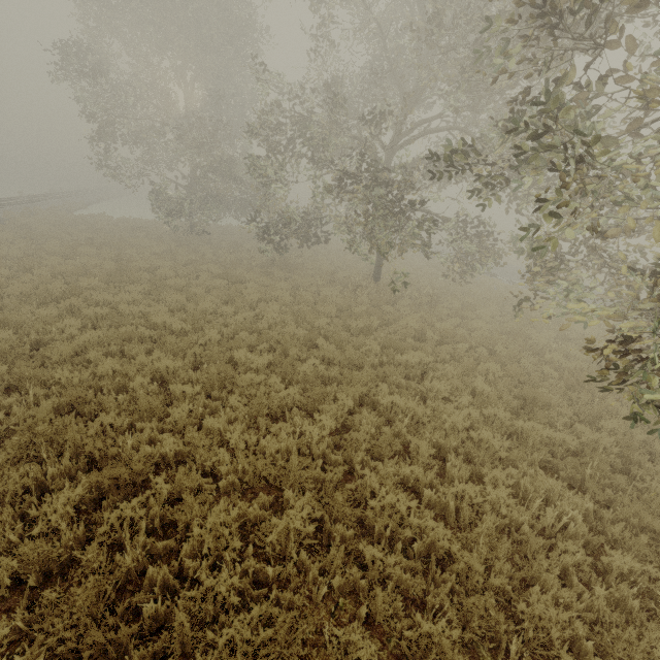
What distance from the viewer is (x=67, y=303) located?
9562 mm

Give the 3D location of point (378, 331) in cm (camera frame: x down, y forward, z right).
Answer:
(5, 1069, 159)

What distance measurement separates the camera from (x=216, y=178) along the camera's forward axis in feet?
65.3

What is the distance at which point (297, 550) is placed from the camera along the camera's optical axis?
4.21 m

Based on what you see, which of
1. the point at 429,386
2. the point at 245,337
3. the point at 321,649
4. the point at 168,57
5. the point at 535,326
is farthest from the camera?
the point at 168,57

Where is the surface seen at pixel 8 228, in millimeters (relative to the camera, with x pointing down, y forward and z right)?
(-6036, 19609, -19089)

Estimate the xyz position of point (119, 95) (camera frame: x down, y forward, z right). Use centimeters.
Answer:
(-1381, 1942, -1241)

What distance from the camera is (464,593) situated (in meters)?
3.78

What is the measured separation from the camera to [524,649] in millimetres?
3480

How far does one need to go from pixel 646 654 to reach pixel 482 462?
9.49ft

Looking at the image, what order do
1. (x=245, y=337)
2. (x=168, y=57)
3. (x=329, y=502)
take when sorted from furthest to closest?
(x=168, y=57) → (x=245, y=337) → (x=329, y=502)

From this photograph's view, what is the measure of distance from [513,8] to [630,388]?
10280 mm

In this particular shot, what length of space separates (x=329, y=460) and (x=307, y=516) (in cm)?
153

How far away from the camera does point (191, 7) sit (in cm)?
1727

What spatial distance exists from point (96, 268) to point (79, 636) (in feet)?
45.9

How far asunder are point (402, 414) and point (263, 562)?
3847mm

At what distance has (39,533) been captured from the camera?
400cm

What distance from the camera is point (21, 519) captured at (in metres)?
4.14

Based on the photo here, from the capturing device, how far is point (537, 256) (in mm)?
10094

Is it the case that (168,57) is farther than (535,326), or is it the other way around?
(168,57)

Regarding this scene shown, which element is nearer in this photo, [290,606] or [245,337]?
[290,606]

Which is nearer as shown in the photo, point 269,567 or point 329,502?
point 269,567

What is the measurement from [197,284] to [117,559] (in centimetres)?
1151
